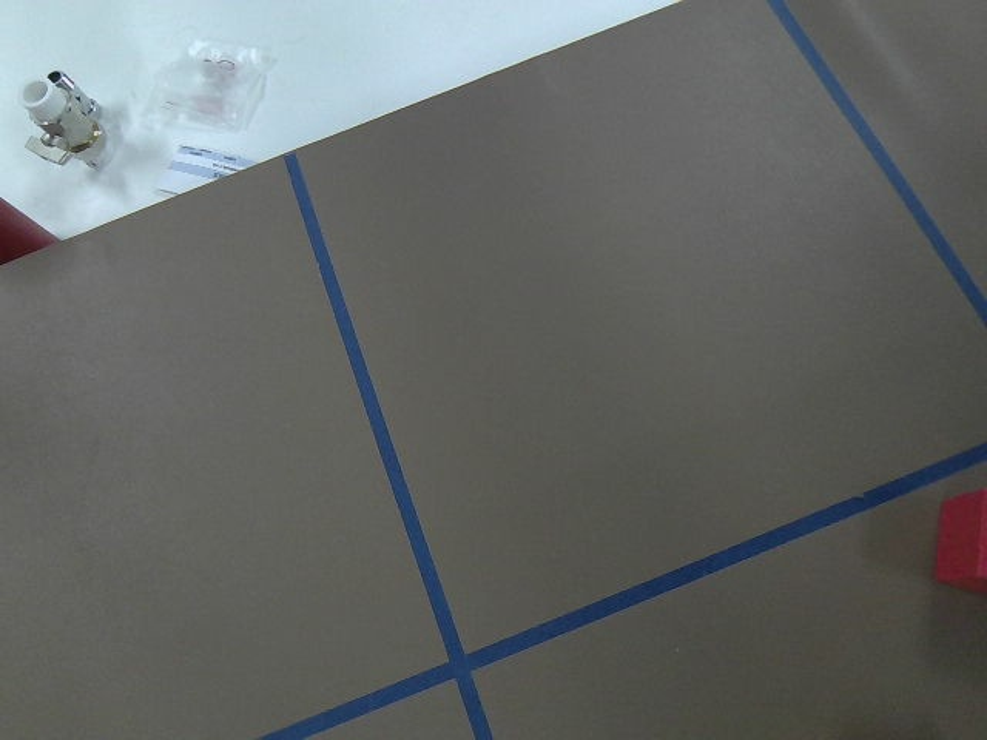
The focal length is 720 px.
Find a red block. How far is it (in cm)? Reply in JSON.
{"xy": [961, 555], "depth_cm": 40.4}
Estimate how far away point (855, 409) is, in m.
0.462
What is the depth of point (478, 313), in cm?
50.9
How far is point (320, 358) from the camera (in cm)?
51.1
